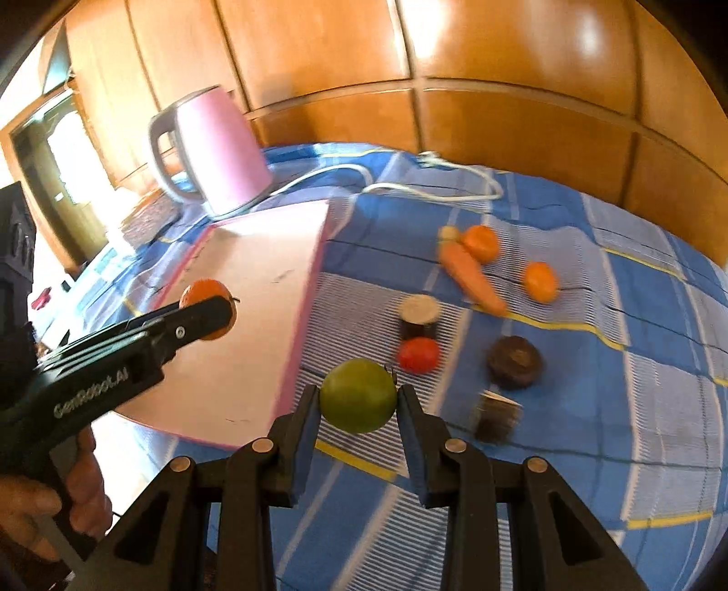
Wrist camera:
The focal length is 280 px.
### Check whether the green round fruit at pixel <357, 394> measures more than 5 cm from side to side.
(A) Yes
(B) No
B

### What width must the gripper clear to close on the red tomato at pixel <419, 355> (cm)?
3.1 cm

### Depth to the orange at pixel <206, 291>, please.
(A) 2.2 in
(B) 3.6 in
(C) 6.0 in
C

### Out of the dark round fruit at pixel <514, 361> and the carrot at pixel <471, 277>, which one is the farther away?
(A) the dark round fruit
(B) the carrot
B

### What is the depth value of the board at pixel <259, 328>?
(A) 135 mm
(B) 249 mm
B

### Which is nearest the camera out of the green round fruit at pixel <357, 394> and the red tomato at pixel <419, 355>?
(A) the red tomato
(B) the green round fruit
B

